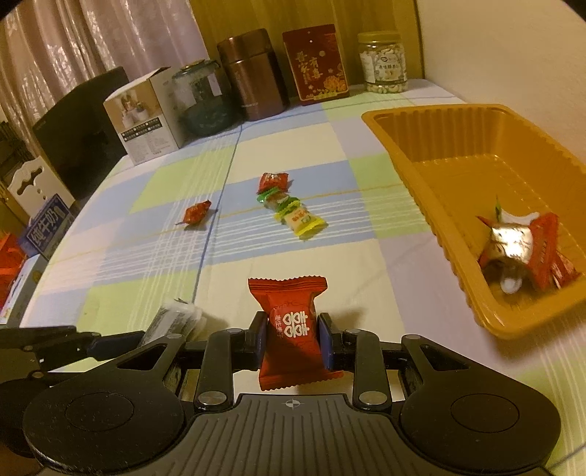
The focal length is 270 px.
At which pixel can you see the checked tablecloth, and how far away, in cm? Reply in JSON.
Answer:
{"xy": [154, 253], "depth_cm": 30.4}

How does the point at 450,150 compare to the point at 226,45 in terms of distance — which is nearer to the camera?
the point at 450,150

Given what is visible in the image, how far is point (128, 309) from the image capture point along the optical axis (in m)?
0.251

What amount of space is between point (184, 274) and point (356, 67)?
1.918 feet

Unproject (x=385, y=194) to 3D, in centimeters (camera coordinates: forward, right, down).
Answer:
(27.0, 9.8, -6.2)

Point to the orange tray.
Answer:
(414,161)

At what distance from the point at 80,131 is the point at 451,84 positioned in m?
1.045

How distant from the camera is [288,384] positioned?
0.125 m

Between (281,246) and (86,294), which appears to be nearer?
(281,246)

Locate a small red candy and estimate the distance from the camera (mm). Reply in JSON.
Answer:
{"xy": [196, 213], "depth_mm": 313}

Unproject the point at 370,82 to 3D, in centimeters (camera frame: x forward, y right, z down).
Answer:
(48.5, 16.9, -36.5)

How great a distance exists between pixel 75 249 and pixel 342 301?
1.494ft

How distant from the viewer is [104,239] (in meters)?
0.364

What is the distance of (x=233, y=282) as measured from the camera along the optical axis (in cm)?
24.1

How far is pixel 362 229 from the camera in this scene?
245 mm

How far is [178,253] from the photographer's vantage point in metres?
0.292

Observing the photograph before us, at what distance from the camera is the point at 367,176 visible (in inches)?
11.72

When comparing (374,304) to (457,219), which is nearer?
(374,304)

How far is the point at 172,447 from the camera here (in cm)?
4.0

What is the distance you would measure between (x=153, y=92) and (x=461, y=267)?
57.8 centimetres

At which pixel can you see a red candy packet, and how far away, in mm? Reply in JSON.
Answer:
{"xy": [289, 331], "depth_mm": 128}
